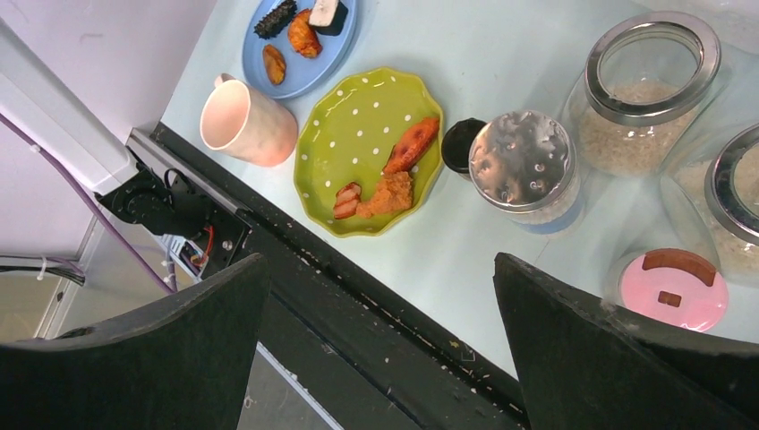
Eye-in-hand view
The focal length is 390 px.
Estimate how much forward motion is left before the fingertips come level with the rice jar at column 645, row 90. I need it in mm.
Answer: 124 millimeters
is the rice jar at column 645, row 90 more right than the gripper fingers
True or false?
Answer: true
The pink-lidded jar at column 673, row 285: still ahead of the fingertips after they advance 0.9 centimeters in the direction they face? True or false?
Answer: true
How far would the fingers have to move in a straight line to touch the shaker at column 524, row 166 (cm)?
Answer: 11 centimeters
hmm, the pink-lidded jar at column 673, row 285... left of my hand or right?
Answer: right
